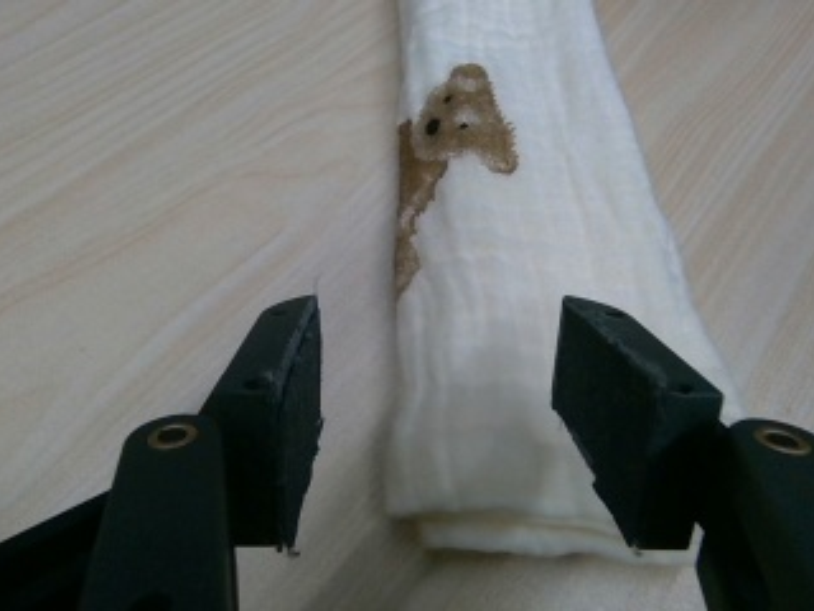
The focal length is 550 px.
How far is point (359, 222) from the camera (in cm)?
16.3
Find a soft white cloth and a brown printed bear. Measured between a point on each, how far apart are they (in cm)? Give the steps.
Soft white cloth: pixel (535, 227), depth ≈ 16.5 cm
Brown printed bear: pixel (461, 126), depth ≈ 17.8 cm
Gap in the image plane ≈ 4.0 cm
Depth gap = 17.8 - 16.5 = 1.3 cm
Distance = √(gap in the image plane² + depth gap²) = √(4.0² + 1.3²) = 4.2 cm
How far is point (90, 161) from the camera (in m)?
0.171
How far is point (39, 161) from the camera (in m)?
0.171
